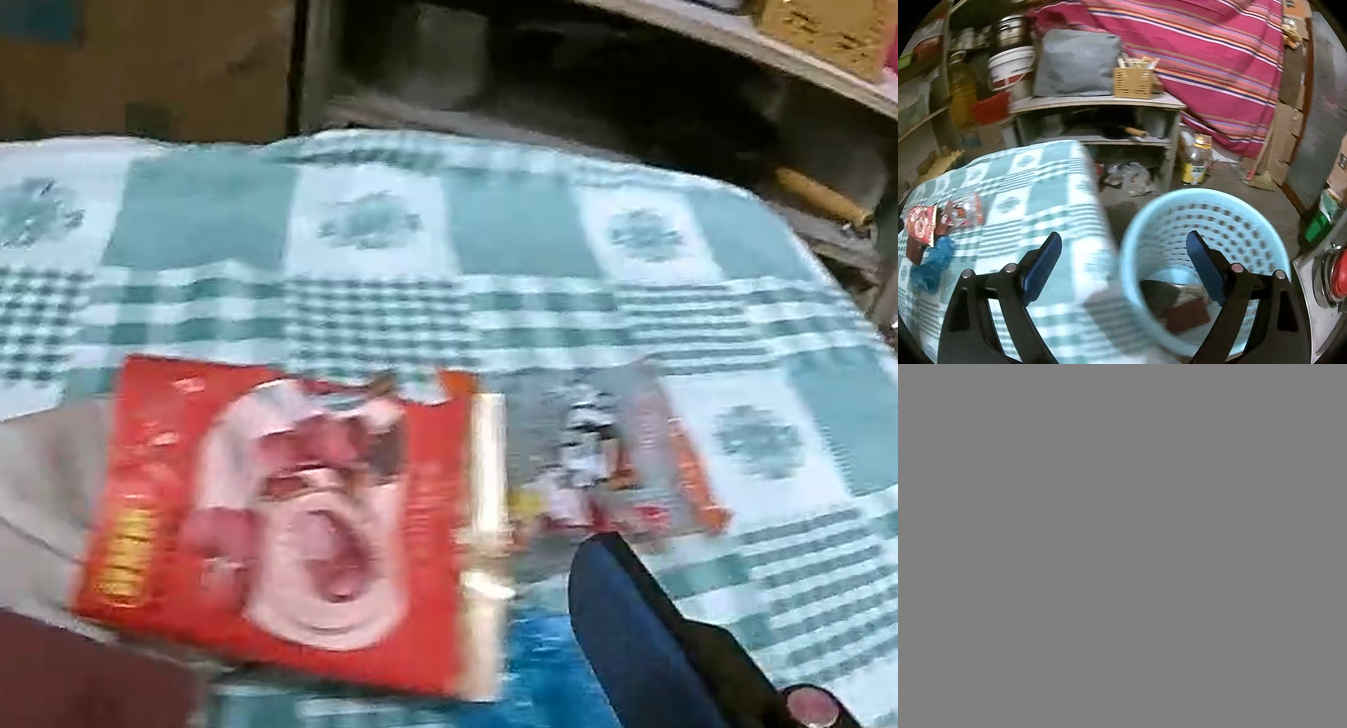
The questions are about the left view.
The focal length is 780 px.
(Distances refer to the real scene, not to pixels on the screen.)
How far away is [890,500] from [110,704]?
320 millimetres

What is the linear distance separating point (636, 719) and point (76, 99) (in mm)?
723

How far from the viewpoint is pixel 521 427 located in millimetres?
240

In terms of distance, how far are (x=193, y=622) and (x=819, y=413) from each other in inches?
12.00

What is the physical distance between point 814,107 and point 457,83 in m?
0.461

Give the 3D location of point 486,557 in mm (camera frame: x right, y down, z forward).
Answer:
(10, 47, 188)

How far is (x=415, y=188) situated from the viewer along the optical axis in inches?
15.61

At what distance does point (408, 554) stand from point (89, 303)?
18.4 cm

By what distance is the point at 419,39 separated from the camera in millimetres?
815

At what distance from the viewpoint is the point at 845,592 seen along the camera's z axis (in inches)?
10.49

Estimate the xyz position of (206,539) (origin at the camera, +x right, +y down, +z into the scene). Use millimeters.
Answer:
(-49, 37, 153)

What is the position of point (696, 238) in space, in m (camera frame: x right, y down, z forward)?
(0.149, -0.071, 0.444)

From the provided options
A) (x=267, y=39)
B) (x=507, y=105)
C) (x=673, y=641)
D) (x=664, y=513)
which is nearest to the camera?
(x=673, y=641)

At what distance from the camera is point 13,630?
154 mm

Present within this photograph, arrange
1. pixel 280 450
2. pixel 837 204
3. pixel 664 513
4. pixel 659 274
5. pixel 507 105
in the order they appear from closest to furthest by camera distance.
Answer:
1. pixel 280 450
2. pixel 664 513
3. pixel 659 274
4. pixel 837 204
5. pixel 507 105

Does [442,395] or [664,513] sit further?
[664,513]

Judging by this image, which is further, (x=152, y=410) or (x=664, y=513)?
(x=664, y=513)

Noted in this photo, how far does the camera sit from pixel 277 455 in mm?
174

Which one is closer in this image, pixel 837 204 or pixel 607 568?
pixel 607 568

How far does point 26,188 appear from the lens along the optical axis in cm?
32.1

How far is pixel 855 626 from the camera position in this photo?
0.834 ft

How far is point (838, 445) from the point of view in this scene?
1.090ft

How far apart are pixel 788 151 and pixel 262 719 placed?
0.962 meters
